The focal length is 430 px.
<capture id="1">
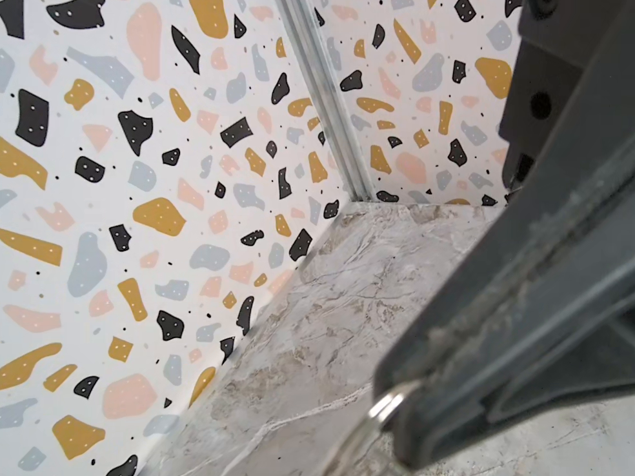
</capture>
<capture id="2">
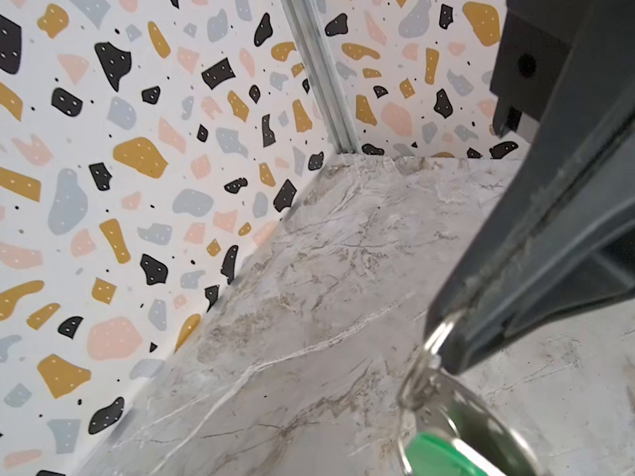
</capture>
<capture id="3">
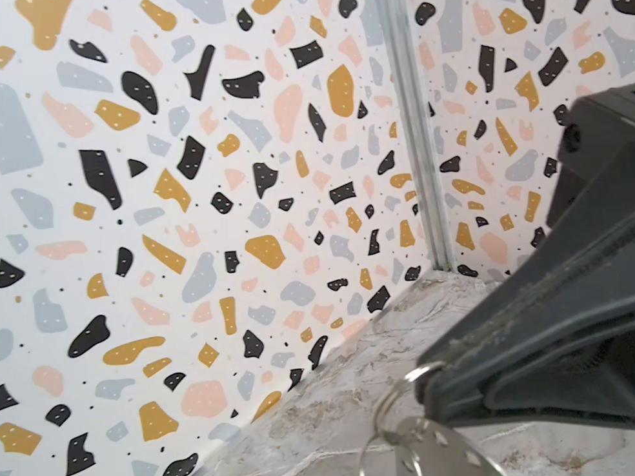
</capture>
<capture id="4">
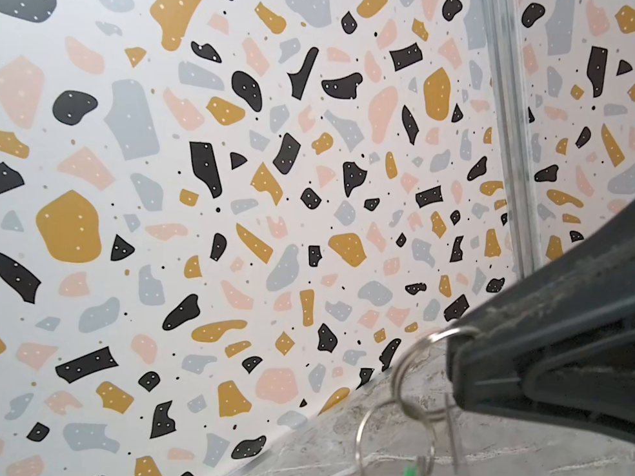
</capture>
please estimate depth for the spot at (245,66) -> 55.9 cm
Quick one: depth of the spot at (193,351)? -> 55.4 cm
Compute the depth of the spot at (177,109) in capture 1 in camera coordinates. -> 59.5 cm
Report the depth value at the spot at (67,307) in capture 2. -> 52.3 cm
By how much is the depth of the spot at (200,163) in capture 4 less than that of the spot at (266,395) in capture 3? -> 10.5 cm
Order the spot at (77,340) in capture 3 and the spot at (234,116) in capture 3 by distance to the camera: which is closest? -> the spot at (77,340) in capture 3
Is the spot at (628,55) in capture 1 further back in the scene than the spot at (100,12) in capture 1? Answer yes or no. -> no
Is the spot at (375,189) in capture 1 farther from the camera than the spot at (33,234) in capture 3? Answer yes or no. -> yes
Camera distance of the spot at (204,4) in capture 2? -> 64.0 cm
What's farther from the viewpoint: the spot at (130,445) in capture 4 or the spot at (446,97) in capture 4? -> the spot at (446,97) in capture 4
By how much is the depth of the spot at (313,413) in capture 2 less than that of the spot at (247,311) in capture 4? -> 14.1 cm
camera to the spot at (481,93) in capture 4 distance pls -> 70.8 cm
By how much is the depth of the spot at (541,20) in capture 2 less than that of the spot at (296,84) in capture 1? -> 62.7 cm
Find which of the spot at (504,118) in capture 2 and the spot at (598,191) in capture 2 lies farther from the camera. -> the spot at (504,118) in capture 2
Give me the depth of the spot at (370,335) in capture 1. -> 53.7 cm
